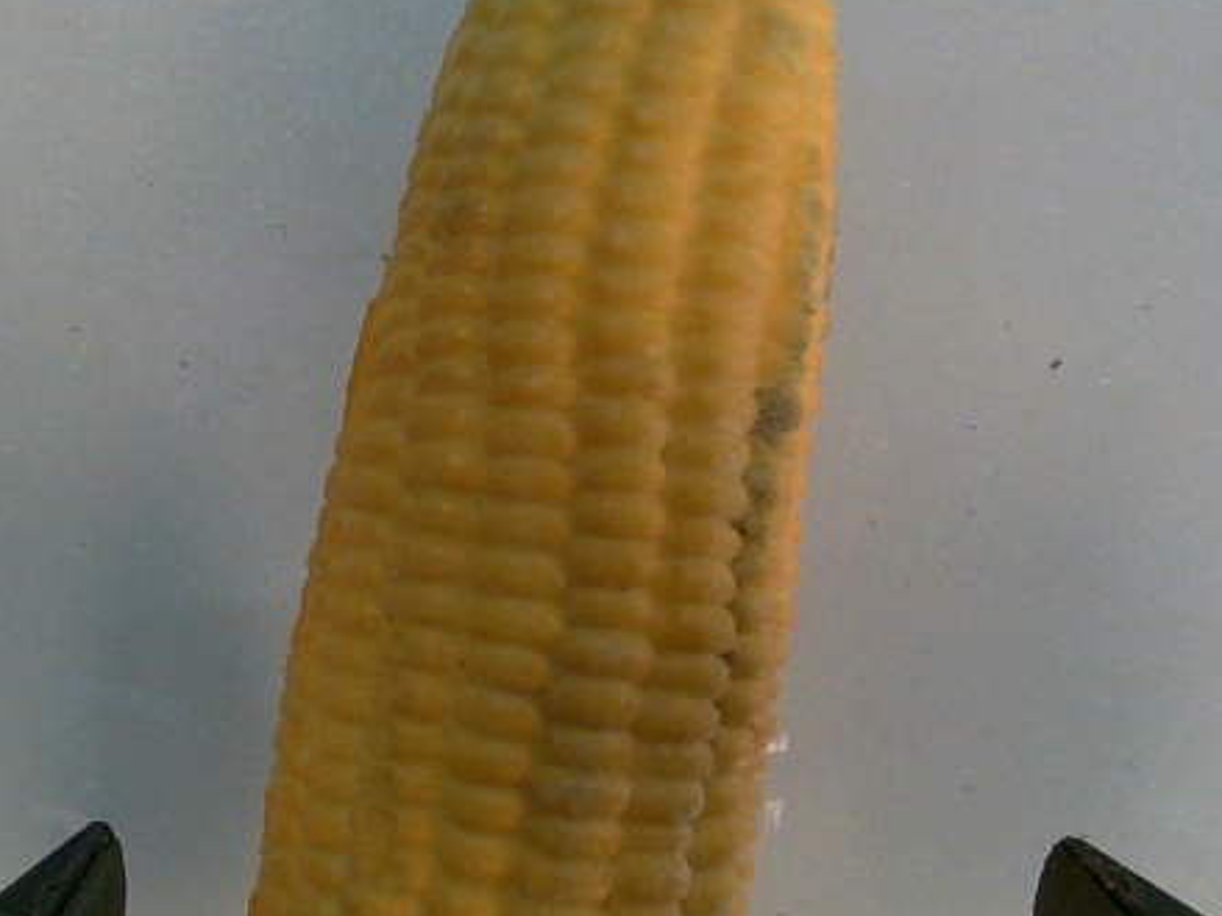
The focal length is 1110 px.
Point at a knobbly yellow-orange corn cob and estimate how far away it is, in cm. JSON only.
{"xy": [544, 499], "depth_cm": 8.9}
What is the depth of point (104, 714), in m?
0.15
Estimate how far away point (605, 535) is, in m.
0.09
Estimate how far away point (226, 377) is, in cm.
14.1
